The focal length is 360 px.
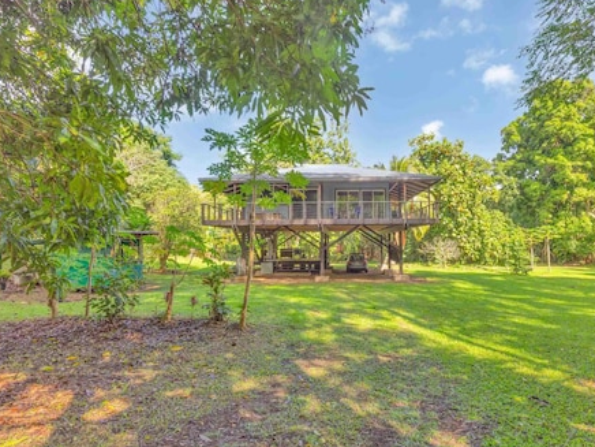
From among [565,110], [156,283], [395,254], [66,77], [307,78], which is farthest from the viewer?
[565,110]

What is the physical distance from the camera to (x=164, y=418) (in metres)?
3.15

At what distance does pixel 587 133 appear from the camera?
22007 millimetres

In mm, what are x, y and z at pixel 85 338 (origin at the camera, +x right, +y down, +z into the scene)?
(-2999, 1666, 5650)

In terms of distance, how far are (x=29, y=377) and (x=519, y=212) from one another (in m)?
28.5

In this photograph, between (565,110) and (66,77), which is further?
(565,110)

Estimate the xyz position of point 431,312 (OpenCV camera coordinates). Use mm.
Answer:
(2946, 1923, 7481)

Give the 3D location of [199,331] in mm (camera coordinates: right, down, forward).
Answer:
(-1487, 1716, 5957)

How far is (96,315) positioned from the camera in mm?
6951

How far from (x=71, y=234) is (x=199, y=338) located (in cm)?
329

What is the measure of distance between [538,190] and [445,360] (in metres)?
24.4

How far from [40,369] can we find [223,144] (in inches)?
136

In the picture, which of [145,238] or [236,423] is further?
[145,238]

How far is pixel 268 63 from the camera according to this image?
230 centimetres

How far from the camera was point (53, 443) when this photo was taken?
113 inches

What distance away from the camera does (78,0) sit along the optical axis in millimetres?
3509

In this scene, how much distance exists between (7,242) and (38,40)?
2359mm

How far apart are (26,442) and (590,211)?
29056 mm

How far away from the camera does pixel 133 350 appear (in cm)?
506

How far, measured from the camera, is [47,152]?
96.6 inches

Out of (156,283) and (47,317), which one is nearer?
(47,317)

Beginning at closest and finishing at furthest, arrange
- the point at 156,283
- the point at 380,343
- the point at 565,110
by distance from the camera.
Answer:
the point at 380,343
the point at 156,283
the point at 565,110

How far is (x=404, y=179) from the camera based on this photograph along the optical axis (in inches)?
566
